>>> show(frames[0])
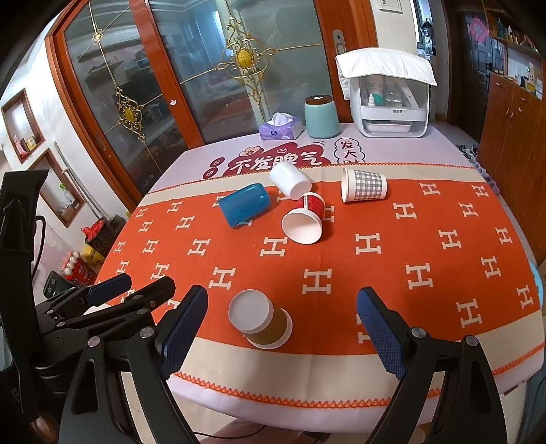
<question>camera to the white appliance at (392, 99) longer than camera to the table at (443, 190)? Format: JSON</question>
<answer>{"estimate": true}</answer>
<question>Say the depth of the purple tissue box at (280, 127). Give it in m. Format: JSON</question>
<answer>{"estimate_m": 0.675}</answer>
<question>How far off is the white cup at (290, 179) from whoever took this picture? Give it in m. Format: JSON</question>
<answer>{"estimate_m": 0.444}</answer>
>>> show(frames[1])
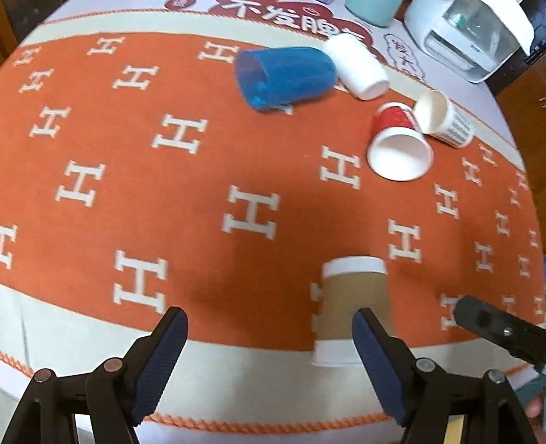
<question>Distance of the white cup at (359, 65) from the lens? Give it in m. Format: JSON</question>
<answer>{"estimate_m": 0.300}</answer>
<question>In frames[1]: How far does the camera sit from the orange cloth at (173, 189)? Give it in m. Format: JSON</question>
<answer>{"estimate_m": 0.237}</answer>
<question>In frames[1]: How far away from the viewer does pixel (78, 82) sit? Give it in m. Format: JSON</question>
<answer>{"estimate_m": 0.247}</answer>
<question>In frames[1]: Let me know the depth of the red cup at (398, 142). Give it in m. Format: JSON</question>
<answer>{"estimate_m": 0.263}</answer>
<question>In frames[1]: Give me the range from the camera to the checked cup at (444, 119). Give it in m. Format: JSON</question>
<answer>{"estimate_m": 0.304}</answer>
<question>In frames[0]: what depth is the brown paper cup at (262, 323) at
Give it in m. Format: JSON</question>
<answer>{"estimate_m": 0.227}</answer>
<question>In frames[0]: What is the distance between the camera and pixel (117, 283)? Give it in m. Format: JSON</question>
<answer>{"estimate_m": 0.158}</answer>
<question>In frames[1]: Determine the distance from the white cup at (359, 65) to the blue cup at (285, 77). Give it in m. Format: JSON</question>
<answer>{"estimate_m": 0.126}</answer>
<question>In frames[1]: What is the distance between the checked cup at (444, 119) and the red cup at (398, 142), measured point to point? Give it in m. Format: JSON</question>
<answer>{"estimate_m": 0.127}</answer>
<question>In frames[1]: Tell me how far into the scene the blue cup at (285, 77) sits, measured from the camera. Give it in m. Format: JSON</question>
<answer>{"estimate_m": 0.251}</answer>
